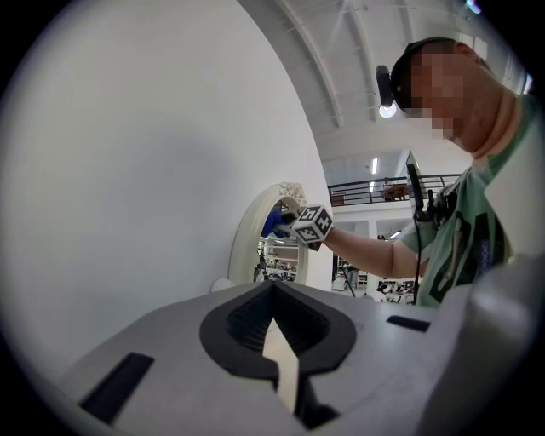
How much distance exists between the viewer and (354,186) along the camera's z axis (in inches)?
153.11

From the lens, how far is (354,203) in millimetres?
3684

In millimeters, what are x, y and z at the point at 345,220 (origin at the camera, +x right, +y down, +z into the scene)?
(2221, 88, 3585)

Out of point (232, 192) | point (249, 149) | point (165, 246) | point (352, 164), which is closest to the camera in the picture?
point (165, 246)

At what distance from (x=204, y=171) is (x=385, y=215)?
14.090 feet

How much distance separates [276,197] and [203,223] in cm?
25.9

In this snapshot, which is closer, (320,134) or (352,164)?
(320,134)

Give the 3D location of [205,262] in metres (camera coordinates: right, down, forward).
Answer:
(-0.149, 0.103, 0.263)

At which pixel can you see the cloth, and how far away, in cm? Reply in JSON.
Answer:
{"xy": [274, 222], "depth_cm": 42.9}

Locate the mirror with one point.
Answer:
[285, 256]

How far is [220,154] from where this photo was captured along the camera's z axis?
1.018 ft

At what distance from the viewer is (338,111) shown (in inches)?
139.00

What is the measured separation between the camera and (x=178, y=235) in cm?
22.0

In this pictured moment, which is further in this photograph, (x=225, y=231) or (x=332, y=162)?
(x=332, y=162)

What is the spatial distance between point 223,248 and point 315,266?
773mm

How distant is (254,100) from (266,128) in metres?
0.134

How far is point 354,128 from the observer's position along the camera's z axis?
3859 mm

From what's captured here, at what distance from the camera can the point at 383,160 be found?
436.3cm

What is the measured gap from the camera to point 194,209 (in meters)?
0.252
